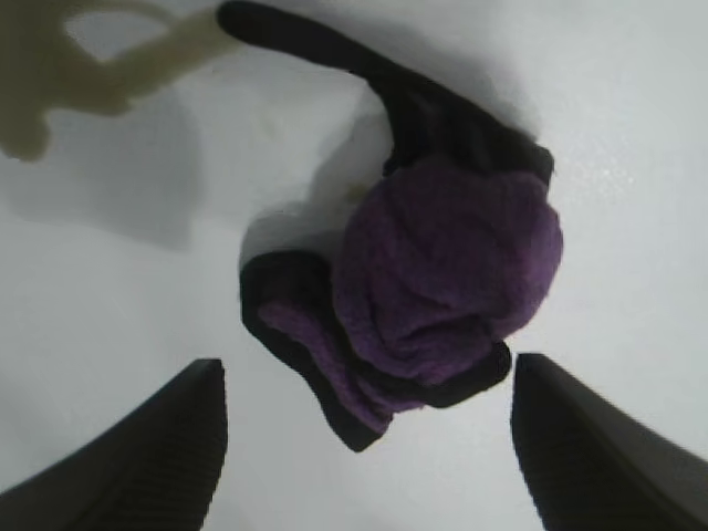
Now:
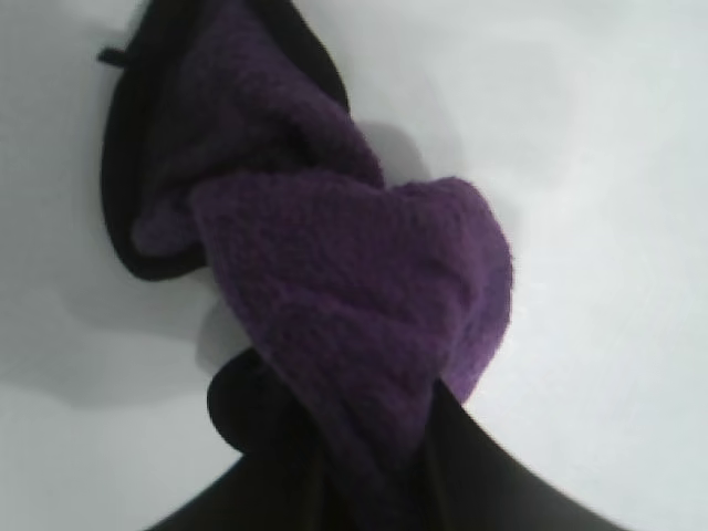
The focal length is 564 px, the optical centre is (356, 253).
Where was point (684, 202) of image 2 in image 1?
out of view
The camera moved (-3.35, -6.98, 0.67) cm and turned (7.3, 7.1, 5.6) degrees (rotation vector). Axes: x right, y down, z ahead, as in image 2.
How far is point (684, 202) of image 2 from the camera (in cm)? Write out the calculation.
In image 1: out of view, so can't triangulate
Depth ≈ 16.8 cm
